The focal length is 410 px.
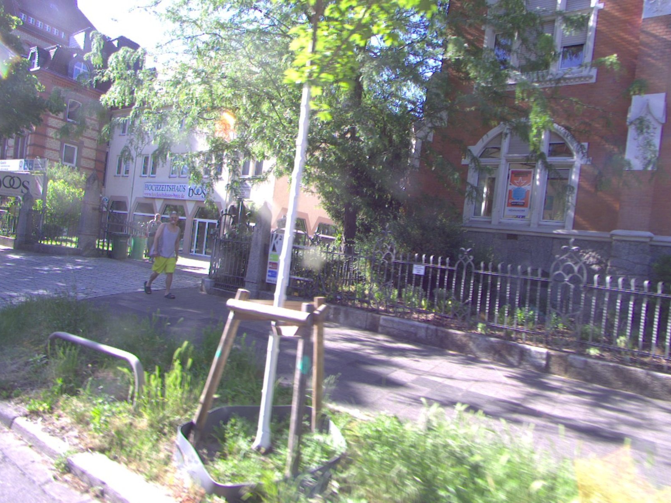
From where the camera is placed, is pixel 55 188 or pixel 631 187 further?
pixel 55 188

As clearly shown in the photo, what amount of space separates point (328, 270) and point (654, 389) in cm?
635

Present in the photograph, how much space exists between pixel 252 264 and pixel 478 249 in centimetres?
543

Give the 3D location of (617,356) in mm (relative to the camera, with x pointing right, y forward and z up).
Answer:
(4039, 5633, -1446)

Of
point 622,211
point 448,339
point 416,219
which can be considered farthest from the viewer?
point 416,219

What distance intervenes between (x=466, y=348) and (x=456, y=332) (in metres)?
0.28

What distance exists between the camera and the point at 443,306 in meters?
8.64

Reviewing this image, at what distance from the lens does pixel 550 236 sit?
10.9 metres

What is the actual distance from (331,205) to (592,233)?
8719mm

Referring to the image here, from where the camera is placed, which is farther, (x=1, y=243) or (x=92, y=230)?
(x=1, y=243)

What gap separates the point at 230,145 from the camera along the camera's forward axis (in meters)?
8.72

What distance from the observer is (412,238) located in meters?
10.3

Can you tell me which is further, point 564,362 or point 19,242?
point 19,242

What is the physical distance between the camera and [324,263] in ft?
31.4

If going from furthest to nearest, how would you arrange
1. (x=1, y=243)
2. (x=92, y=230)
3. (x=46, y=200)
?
1. (x=46, y=200)
2. (x=1, y=243)
3. (x=92, y=230)

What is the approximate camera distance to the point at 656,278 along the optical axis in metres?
8.36

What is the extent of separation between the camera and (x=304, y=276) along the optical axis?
30.2 ft

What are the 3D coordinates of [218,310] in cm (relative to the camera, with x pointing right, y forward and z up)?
(-219, 791, -108)

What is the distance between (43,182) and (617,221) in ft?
69.7

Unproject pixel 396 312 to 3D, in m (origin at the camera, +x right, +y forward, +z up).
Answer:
(1.07, 7.17, -1.04)

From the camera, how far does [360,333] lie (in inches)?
276

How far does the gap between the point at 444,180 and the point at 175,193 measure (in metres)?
22.6

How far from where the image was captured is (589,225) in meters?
10.4
